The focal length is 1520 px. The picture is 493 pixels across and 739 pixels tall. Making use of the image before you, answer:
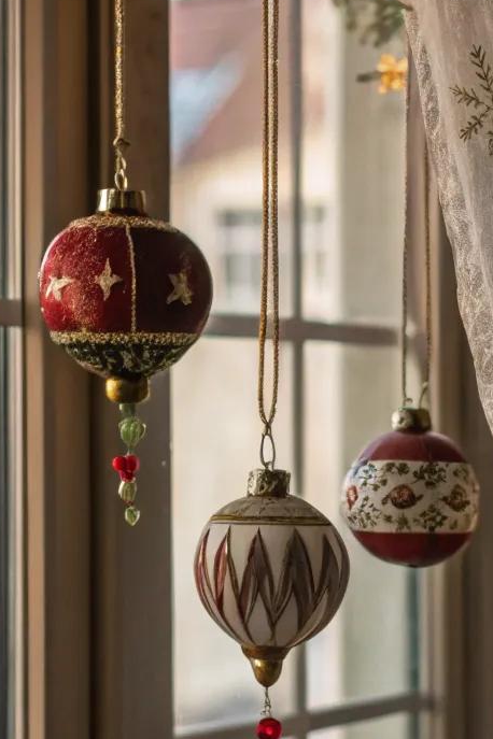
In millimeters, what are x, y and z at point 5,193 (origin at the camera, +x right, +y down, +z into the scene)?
(-204, -150, 1325)

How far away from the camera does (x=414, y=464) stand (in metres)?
1.25

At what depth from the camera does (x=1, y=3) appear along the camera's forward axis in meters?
1.33

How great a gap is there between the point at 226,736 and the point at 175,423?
31cm

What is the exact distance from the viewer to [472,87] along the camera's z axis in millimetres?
1140

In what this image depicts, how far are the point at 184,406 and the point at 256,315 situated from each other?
4.6 inches

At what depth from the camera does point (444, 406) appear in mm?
1688

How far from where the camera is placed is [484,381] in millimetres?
1147

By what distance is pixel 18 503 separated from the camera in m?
1.31

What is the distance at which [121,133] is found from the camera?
1043 mm

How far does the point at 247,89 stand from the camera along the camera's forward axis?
1.59 m

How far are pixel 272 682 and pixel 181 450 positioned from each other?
0.54 m

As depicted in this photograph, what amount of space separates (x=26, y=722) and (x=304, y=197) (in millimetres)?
641

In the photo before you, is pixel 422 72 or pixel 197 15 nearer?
pixel 422 72

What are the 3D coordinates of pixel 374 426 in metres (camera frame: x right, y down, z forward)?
(0.15, 0.07, 1.75)

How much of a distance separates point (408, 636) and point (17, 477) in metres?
0.60

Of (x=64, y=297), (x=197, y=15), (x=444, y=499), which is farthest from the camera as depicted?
(x=197, y=15)

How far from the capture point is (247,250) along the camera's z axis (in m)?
1.58

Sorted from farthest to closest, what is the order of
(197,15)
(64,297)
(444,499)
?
1. (197,15)
2. (444,499)
3. (64,297)

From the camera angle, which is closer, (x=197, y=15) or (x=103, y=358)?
(x=103, y=358)

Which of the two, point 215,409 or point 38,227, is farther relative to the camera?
point 215,409

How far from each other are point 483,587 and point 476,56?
2.48 feet

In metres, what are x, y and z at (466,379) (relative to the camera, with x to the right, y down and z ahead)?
(0.25, 0.01, 1.71)
